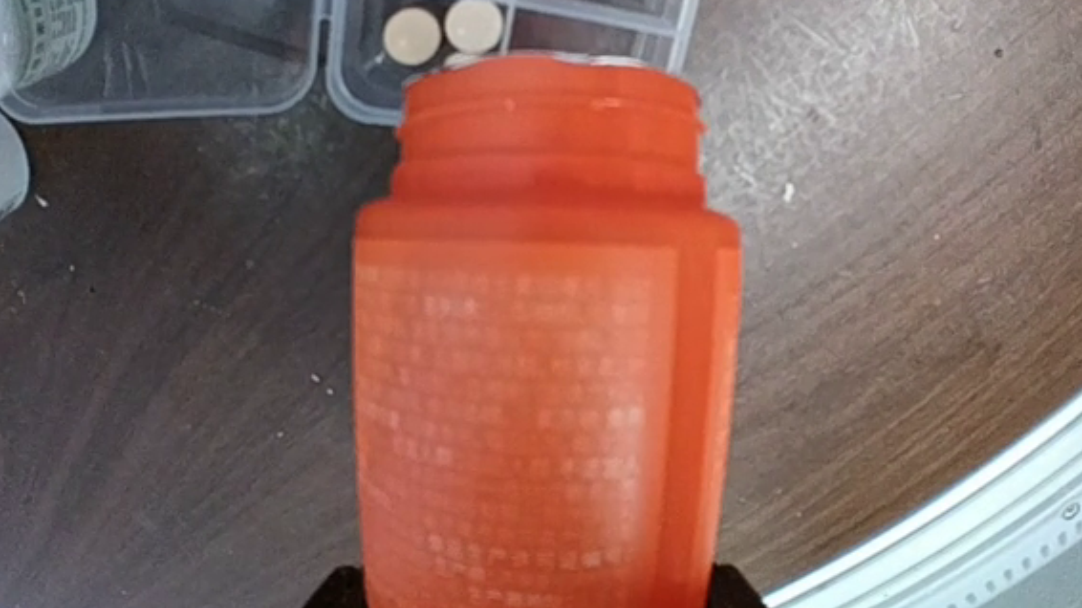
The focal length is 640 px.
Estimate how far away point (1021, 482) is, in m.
0.200
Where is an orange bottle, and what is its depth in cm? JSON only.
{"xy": [549, 278], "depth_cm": 6.3}
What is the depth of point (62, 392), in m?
0.179
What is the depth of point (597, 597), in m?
0.065
